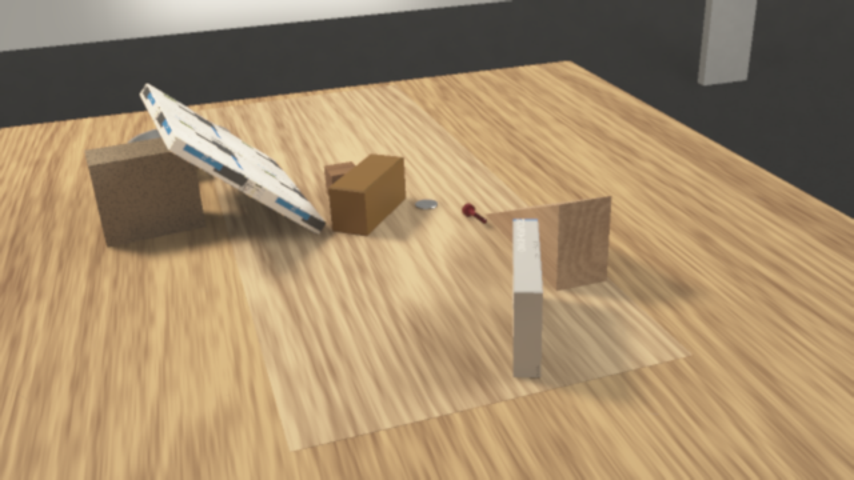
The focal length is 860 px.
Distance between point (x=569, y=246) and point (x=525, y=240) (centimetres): 6
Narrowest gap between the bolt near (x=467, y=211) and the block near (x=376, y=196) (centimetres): 6
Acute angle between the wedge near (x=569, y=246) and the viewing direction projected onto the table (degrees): 16
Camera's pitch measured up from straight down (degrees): 64
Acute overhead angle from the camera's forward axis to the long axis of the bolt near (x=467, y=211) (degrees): 26
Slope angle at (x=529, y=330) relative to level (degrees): 90
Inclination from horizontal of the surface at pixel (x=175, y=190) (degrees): 90
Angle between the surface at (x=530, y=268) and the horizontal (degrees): 0
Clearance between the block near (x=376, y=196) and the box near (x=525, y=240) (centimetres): 15
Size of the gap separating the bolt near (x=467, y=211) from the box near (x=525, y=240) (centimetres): 12
